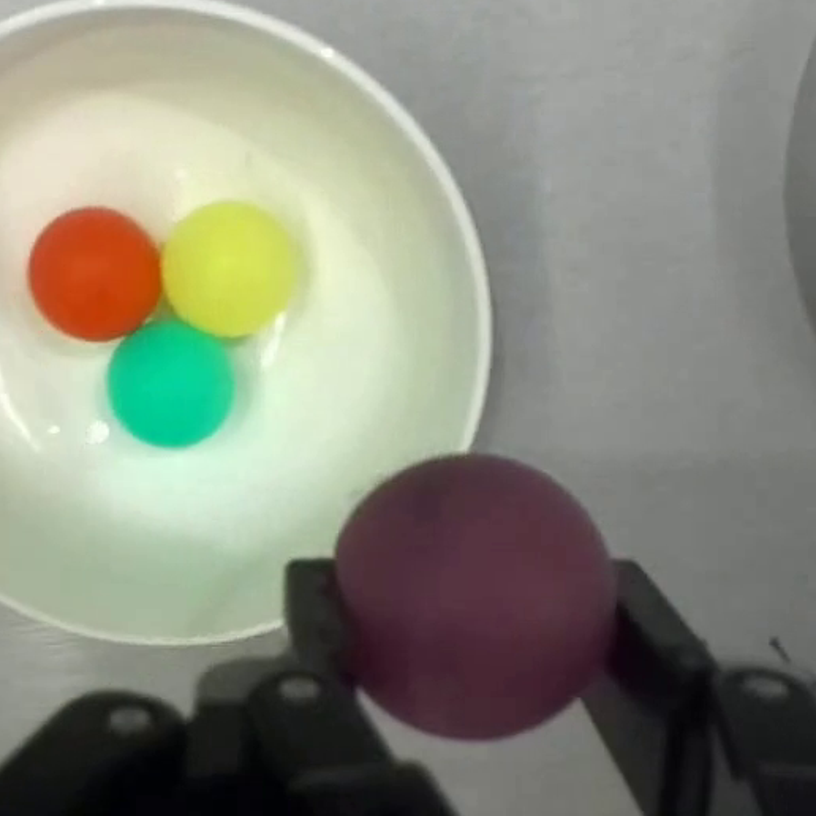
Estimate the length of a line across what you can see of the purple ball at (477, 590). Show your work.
Physical size: about 4.1 cm
Opposite edges: (456, 455), (501, 740)
Size in the image = sqrt((501 - 456)^2 + (740 - 455)^2) = 289 px
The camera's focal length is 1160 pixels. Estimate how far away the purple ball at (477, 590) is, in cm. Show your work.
Distance = focal length * physical size / size in the image = 1160 * 4.1 / 289 = 16.5 cm
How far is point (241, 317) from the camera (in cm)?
33.6
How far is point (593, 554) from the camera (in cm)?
15.9
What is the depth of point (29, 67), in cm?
30.1
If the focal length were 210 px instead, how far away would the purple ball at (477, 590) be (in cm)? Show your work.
Distance = focal length * physical size / size in the image = 210 * 4.1 / 289 = 3.0 cm
